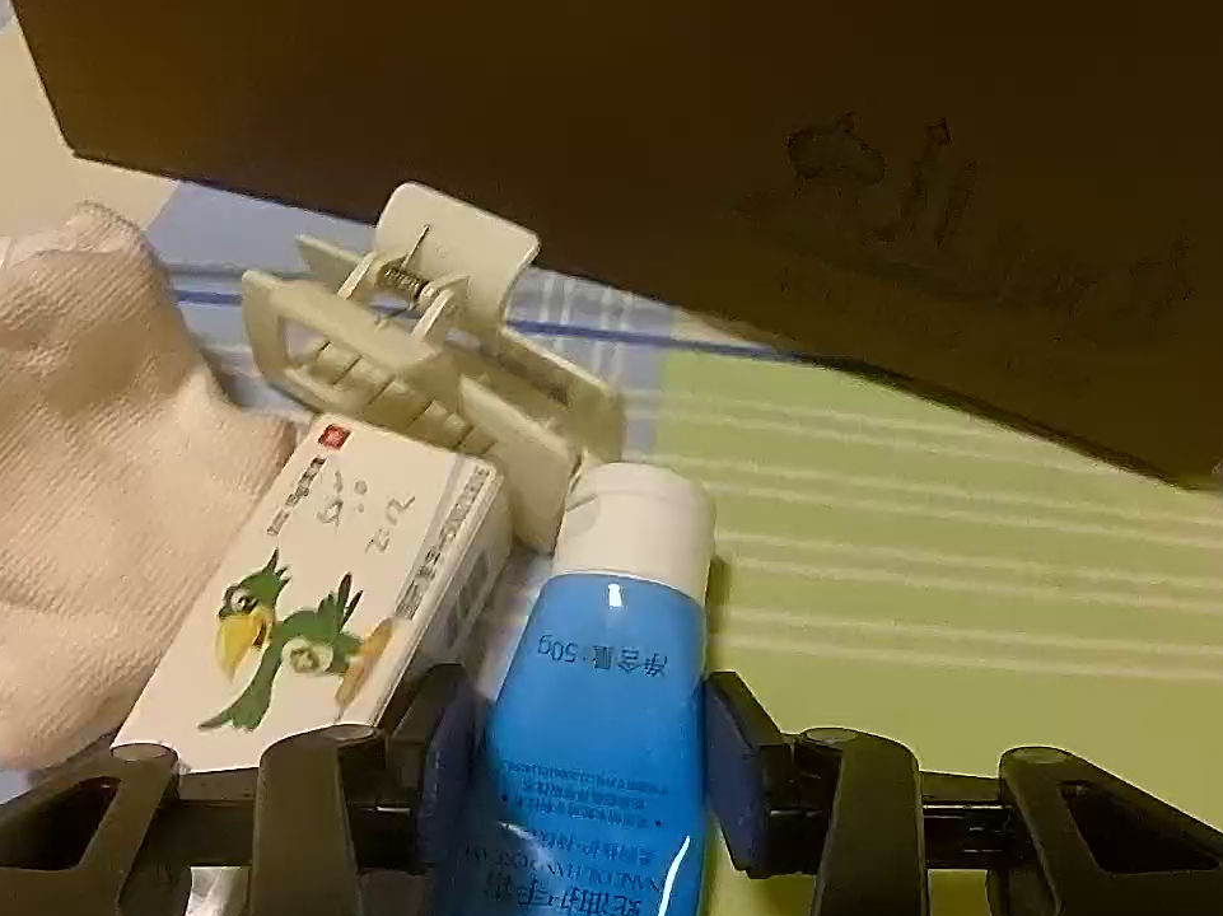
What gripper opening do I need for the white cap at pixel 640,520?
[a] 1.5 centimetres [b] 2.6 centimetres
Answer: b
What is the true 3D distance from the box at pixel 923,38 to the white cap at pixel 640,520?
[a] 4.5 centimetres [b] 9.5 centimetres
Answer: b
Can you tell how far the box at pixel 923,38 is from the camera?
[a] 24.3 centimetres [b] 41.2 centimetres [c] 69.7 centimetres [d] 14.4 centimetres
Answer: d
Between the blue squeeze tube and the white cap at pixel 640,520, what's closest to the camera?
[a] the white cap [b] the blue squeeze tube
Answer: b
